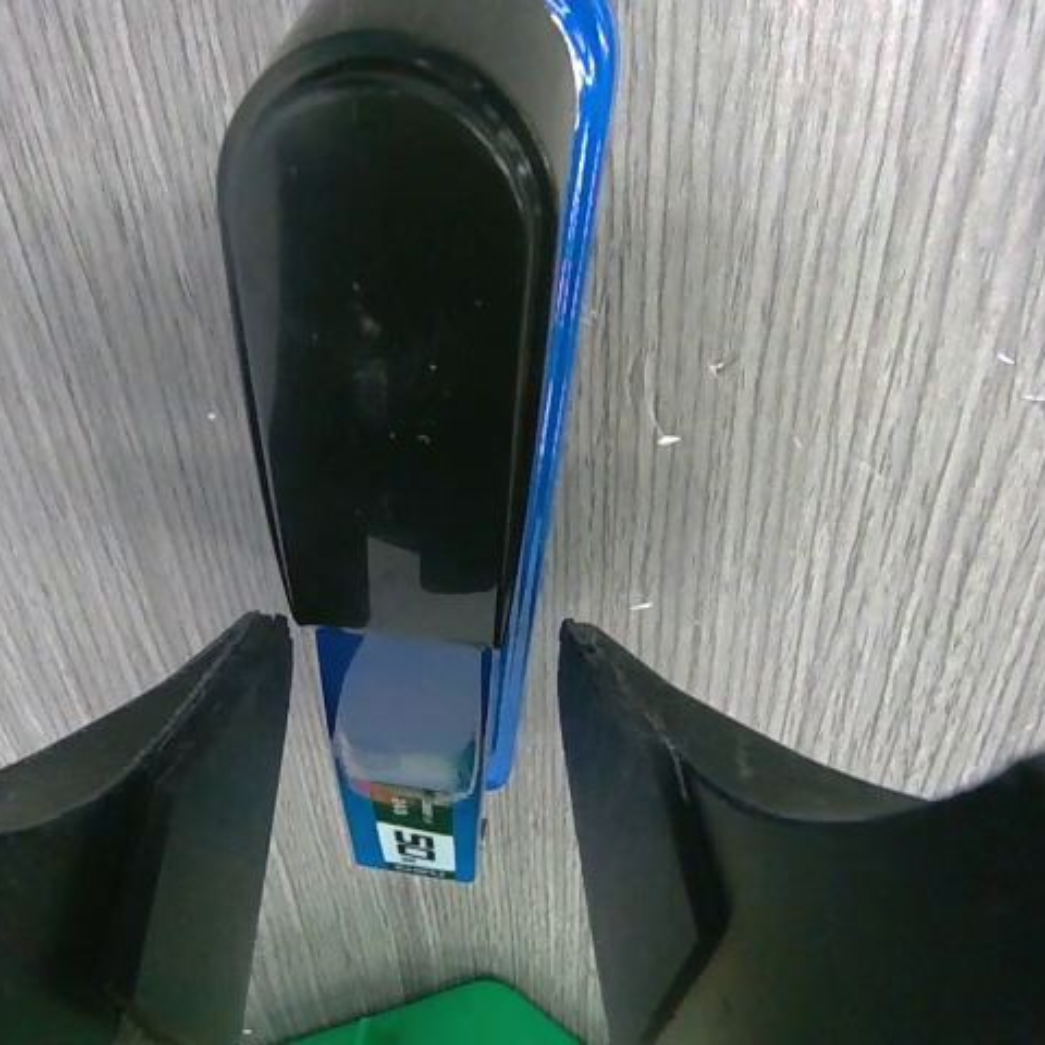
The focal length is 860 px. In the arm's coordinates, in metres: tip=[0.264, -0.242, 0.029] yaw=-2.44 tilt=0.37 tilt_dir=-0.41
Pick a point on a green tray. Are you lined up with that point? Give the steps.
Green tray: at (475, 1013)
Where the gripper would land: (422, 631)
Error right in the picture ≈ 0.012 m
Error up in the picture ≈ -0.131 m
Picture right, in the arm's axes = (cos(yaw), sin(yaw)) = (cos(-2.44), sin(-2.44)) = (-0.764, -0.645)
Picture up, in the arm's axes = (-sin(yaw), cos(yaw)) = (0.645, -0.764)
Move = error right * picture right + error up * picture up = 0.012 * (-0.764, -0.645) + (-0.131) * (0.645, -0.764) = (-0.094, 0.092) m
Target = tip + move = (0.264, -0.242) + (-0.094, 0.092) = (0.170, -0.150) m
Length of the move = sqrt((-0.094)^2 + 0.092^2) = 0.132 m
Lined up (within 0.02 m)? 0.132 >= 0.02, so no
